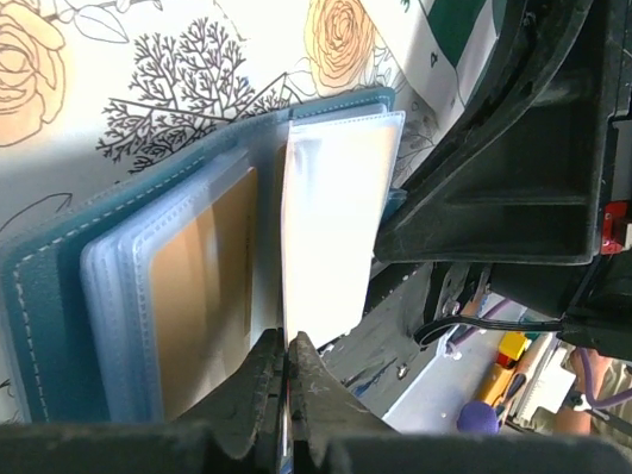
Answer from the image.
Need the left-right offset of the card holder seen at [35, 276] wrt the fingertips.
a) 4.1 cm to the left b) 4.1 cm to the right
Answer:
a)
